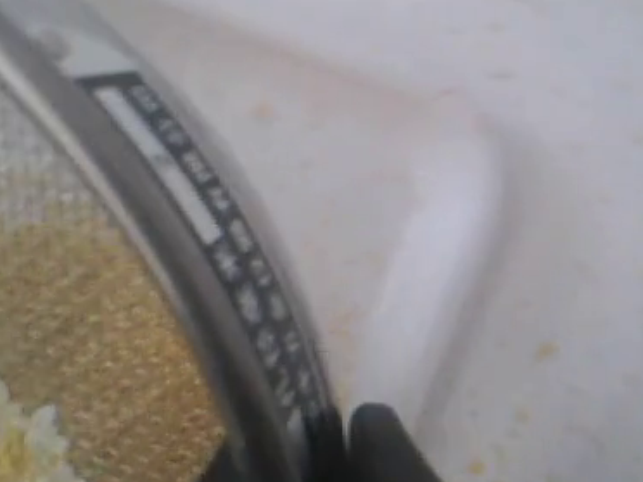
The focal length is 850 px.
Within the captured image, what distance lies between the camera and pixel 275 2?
0.664ft

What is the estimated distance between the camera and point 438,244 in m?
0.199

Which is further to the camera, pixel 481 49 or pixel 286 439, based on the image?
pixel 481 49

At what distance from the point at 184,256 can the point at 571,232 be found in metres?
0.143

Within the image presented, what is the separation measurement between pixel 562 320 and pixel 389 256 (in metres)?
0.043

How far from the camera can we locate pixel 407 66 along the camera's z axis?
0.199 meters

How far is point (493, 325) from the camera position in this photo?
0.204 meters

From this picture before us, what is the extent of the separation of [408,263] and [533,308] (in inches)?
1.25

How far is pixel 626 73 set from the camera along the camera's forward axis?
19.7cm

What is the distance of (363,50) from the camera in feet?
0.655

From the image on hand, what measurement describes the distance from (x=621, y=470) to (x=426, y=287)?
0.063 metres

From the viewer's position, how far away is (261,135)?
0.201 meters

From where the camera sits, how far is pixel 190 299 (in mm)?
77

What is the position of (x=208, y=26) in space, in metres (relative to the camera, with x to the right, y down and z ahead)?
(-0.027, -0.051, 0.202)

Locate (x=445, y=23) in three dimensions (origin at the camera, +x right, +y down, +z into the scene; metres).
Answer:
(0.029, -0.051, 0.199)

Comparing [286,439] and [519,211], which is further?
[519,211]
